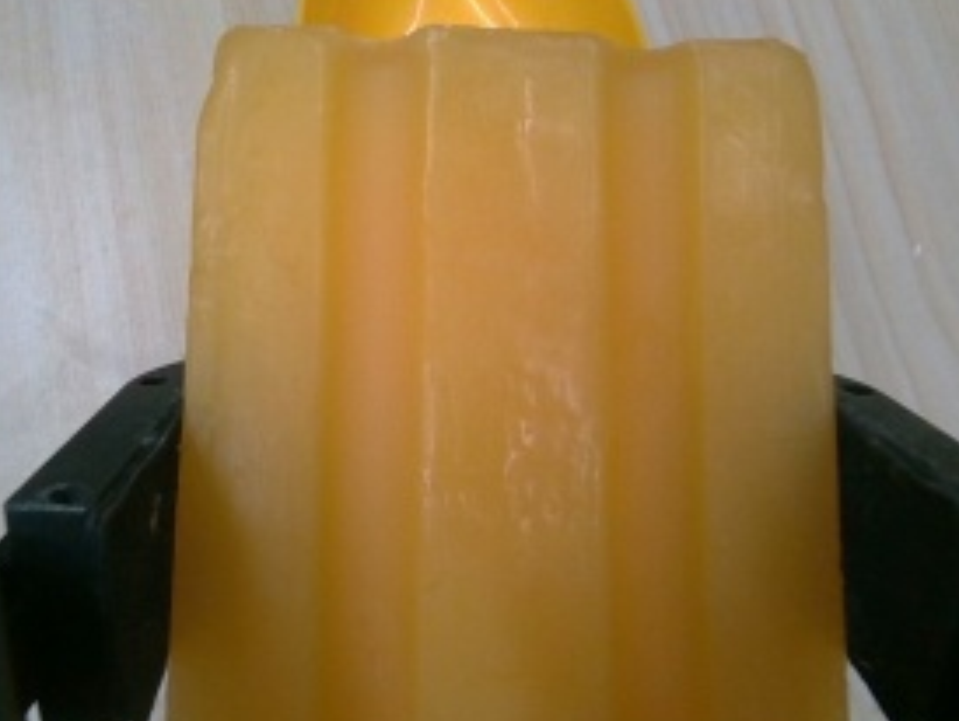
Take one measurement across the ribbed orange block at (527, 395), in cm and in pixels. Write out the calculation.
Physical size: about 6.7 cm
Endpoints: (187, 395), (831, 395)
Size in the image = 831 - 187 = 644 px
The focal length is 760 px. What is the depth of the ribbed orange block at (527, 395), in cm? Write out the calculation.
Distance = focal length * physical size / size in the image = 760 * 6.7 / 644 = 7.9 cm
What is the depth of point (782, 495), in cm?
7.7
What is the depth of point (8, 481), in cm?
19.5
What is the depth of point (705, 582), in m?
0.075
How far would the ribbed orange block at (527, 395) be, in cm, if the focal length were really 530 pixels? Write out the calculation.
Distance = focal length * physical size / size in the image = 530 * 6.7 / 644 = 5.5 cm
